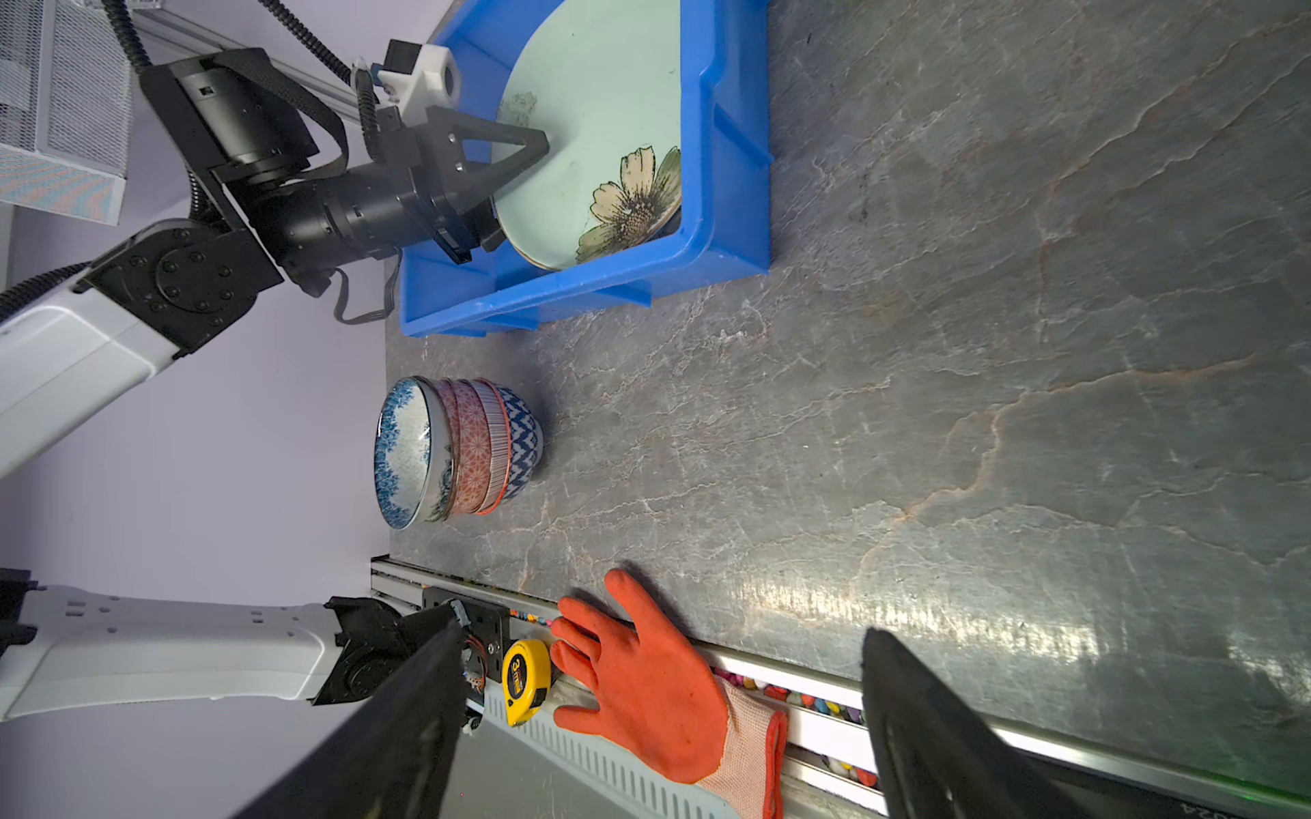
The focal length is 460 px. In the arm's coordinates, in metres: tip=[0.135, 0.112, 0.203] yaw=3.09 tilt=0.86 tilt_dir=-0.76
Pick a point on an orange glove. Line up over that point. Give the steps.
Orange glove: at (707, 738)
Where the gripper would land: (902, 511)
Error right in the image: about -0.122 m
Error up in the image: about -0.154 m
Image right, in the arm's axes = (cos(yaw), sin(yaw)) = (cos(3.09), sin(3.09)) = (-0.999, 0.052)
Image up, in the arm's axes = (-sin(yaw), cos(yaw)) = (-0.052, -0.999)
Move = error right * image right + error up * image up = -0.122 * (-0.999, 0.052) + (-0.154) * (-0.052, -0.999) = (0.130, 0.148) m
Goal = tip + move = (0.135, 0.112) + (0.130, 0.148) = (0.265, 0.260) m
Distance to move = sqrt(0.130^2 + 0.148^2) = 0.197 m
Lined up before the move (within 0.02 m)? 0.197 >= 0.02, so no
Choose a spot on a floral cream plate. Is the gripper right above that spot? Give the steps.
Floral cream plate: at (594, 87)
Where the gripper would land: (902, 511)
Error right in the image: about -0.193 m
Error up in the image: about 0.279 m
Image right, in the arm's axes = (cos(yaw), sin(yaw)) = (cos(3.09), sin(3.09)) = (-0.999, 0.052)
Image up, in the arm's axes = (-sin(yaw), cos(yaw)) = (-0.052, -0.999)
Move = error right * image right + error up * image up = -0.193 * (-0.999, 0.052) + 0.279 * (-0.052, -0.999) = (0.178, -0.289) m
Goal = tip + move = (0.135, 0.112) + (0.178, -0.289) = (0.313, -0.177) m
Distance to move = sqrt(0.178^2 + (-0.289)^2) = 0.339 m
Lined up (within 0.02 m)? 0.339 >= 0.02, so no
